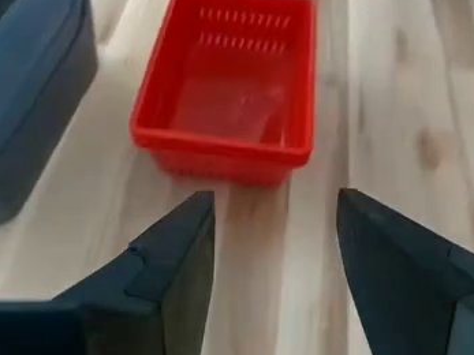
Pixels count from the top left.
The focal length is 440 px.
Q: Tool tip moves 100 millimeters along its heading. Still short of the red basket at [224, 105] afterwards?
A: yep
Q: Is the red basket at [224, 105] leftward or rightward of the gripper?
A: left
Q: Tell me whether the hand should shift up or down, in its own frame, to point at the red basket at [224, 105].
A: down
